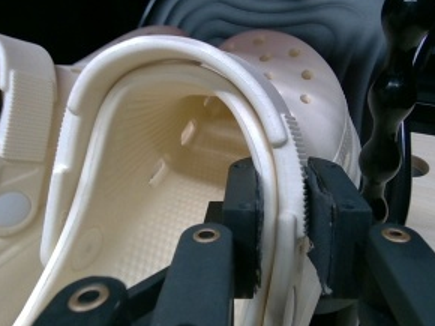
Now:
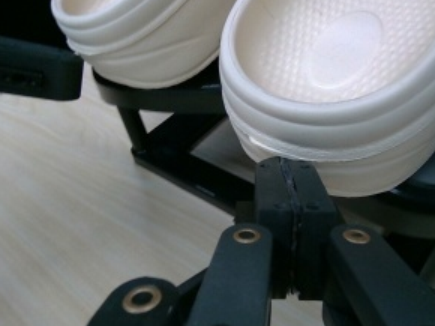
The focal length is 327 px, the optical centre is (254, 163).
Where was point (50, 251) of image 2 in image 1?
out of view
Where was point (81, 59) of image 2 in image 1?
moved
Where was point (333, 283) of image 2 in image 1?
on the gripper
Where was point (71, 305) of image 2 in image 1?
out of view
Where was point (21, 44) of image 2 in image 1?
moved
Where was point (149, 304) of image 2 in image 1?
on the gripper
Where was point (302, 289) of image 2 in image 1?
on the gripper
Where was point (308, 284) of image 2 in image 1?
on the gripper
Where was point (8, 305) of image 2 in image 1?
out of view
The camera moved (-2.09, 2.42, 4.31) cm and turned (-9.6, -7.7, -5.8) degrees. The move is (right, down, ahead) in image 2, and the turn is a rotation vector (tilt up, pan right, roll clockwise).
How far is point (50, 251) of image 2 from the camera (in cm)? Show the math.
Match in image 1: out of view, so can't triangulate
Estimated depth: about 24.6 cm
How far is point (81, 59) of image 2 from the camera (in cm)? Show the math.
Match in image 1: it moved, so can't triangulate
Estimated depth: about 17.0 cm
